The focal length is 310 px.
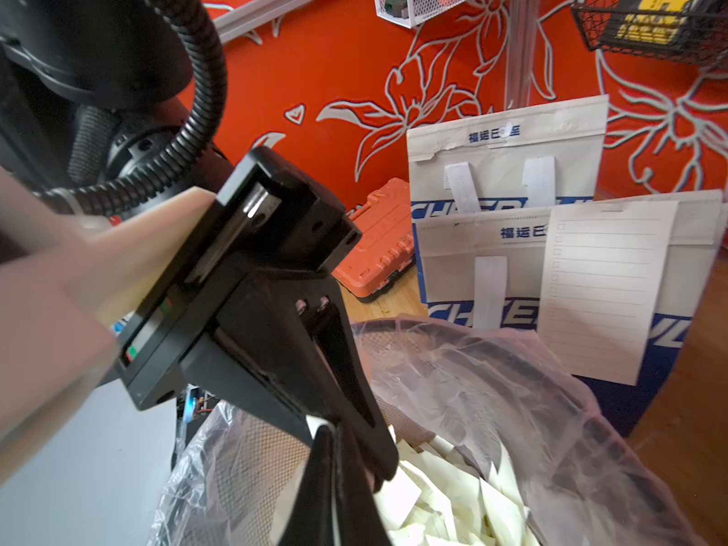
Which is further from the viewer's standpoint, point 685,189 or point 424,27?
point 424,27

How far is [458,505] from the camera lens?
251mm

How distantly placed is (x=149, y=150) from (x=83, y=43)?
1.44 inches

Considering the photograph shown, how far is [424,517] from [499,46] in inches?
31.01

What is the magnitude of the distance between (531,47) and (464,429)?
73.4cm

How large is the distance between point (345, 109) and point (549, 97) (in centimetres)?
42.9

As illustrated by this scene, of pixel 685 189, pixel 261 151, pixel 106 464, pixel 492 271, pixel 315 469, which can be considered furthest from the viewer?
pixel 685 189

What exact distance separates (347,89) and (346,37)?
0.266ft

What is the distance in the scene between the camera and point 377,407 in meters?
0.125

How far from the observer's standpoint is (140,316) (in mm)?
105

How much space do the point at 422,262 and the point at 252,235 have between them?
8.67 inches

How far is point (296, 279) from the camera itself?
116mm

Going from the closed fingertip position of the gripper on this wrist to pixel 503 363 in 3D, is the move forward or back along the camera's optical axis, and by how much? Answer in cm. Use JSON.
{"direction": "forward", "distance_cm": 8.1}

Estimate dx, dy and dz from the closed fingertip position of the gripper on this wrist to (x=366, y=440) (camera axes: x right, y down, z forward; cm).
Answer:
(0.9, 0.4, 1.0)

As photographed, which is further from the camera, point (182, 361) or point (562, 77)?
point (562, 77)

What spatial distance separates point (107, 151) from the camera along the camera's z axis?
124mm

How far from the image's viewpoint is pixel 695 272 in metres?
0.228

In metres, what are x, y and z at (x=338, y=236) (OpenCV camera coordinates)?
(-0.012, -0.015, 0.133)

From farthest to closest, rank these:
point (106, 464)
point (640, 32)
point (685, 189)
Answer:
point (685, 189) > point (106, 464) > point (640, 32)

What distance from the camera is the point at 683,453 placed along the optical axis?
35.0cm

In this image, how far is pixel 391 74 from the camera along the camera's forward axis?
0.623 m

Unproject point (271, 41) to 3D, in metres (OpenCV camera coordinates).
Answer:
(-0.165, -0.382, 0.518)

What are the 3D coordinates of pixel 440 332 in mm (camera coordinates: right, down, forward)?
(46, 34, 195)

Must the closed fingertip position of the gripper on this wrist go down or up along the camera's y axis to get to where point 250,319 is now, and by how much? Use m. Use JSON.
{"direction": "up", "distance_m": 0.035}

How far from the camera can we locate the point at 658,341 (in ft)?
0.866

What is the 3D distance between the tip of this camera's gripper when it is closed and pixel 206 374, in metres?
0.048

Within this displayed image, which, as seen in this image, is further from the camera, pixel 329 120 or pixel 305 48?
pixel 329 120
